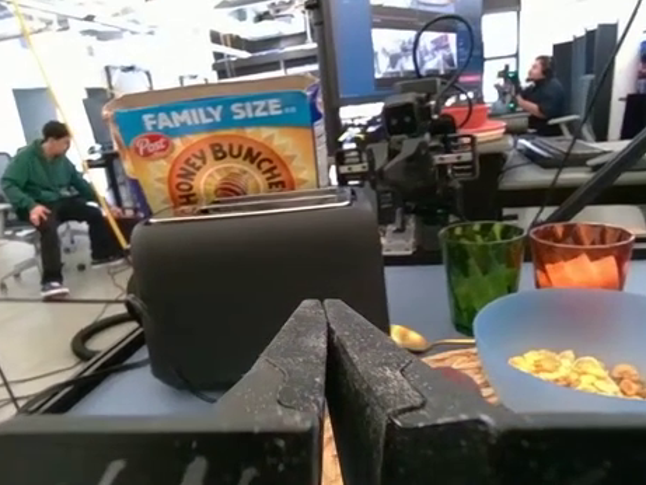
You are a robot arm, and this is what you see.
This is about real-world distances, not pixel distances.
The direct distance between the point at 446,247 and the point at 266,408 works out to 46 centimeters.
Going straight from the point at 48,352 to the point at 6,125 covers 364 centimeters.
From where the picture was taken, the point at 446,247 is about 49 centimeters away.
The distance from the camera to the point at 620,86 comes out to 399 centimeters.
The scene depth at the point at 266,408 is 6 centimeters.
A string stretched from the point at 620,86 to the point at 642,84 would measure 20 centimeters.
